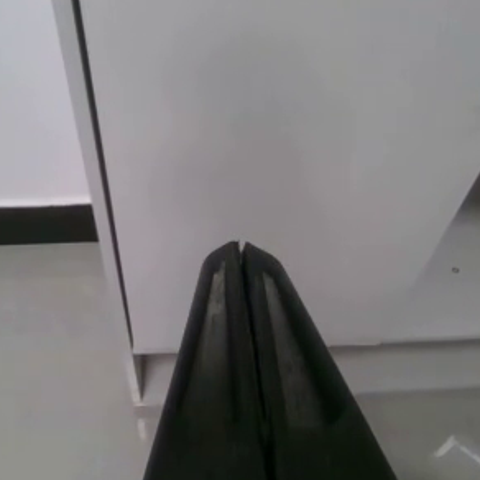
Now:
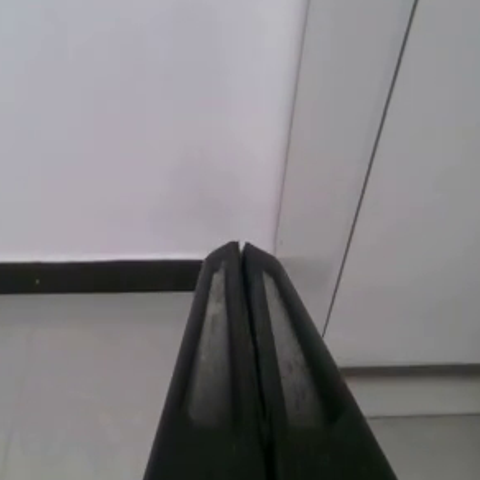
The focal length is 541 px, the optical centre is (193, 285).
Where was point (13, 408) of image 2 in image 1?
out of view
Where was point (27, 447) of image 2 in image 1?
out of view
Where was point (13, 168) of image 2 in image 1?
out of view
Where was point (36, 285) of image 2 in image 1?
out of view
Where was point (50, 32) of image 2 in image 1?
out of view
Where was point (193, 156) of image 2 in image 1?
out of view
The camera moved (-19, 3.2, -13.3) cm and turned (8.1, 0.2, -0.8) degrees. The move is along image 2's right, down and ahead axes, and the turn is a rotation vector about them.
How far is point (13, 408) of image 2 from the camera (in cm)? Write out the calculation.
In image 1: out of view, so can't triangulate
Depth by eye ≈ 67.0 cm
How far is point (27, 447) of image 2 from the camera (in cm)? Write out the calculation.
In image 1: out of view, so can't triangulate
Depth by eye ≈ 63.7 cm
